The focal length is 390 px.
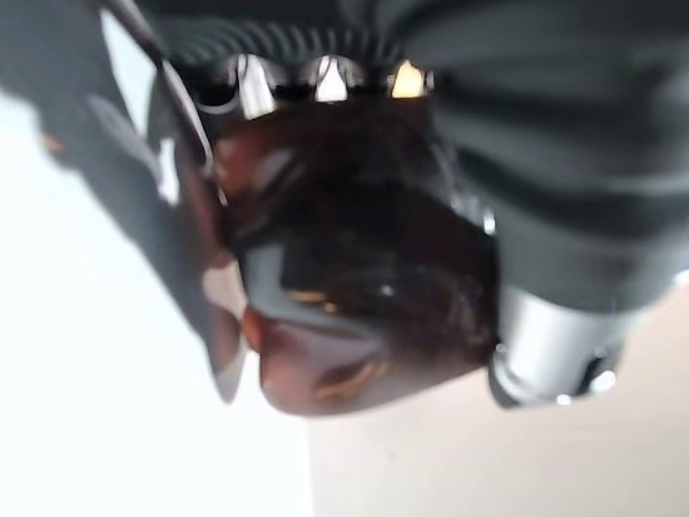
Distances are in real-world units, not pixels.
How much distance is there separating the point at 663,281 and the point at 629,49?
0.036 meters

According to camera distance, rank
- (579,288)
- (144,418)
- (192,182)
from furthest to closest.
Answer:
(192,182), (144,418), (579,288)

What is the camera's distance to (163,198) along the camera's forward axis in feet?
0.319

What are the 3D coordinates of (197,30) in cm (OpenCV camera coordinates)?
(-2.7, -4.1, 7.6)

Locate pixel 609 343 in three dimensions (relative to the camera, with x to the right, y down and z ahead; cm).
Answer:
(5.0, 1.6, 7.3)

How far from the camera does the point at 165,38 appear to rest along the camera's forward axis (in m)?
0.081

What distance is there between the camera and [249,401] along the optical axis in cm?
13.7

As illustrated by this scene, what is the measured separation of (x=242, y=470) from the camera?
0.130 metres

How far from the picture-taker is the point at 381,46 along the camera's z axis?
0.248 ft

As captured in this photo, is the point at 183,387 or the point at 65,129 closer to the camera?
the point at 65,129

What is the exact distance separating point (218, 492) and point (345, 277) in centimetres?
8.3

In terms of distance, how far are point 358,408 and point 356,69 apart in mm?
80

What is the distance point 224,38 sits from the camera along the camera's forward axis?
3.07 inches

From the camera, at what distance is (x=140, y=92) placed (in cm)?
9.1

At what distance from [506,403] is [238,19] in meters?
0.098

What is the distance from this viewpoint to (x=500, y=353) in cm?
9.2

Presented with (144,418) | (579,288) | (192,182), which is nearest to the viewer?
(579,288)

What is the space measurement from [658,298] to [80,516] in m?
0.106

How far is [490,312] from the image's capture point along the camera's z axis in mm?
89

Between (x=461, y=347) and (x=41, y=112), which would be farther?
(x=461, y=347)

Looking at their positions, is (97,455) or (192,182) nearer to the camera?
(97,455)

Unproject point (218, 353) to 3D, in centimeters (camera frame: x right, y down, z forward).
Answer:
(-3.8, 2.9, 11.7)

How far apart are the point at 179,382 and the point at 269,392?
0.024 meters
